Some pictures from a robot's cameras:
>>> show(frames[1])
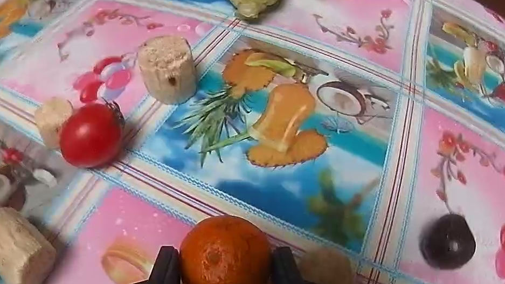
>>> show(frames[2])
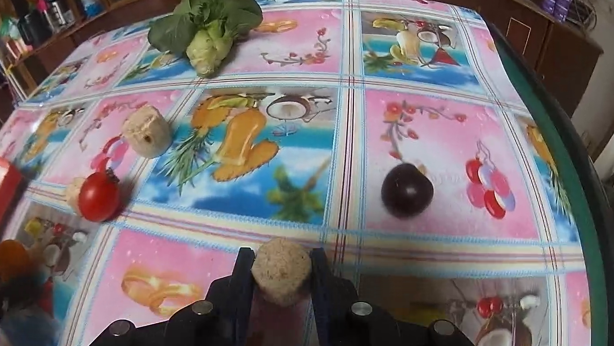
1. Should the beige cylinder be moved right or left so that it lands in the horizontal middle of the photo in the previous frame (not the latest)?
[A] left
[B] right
[B] right
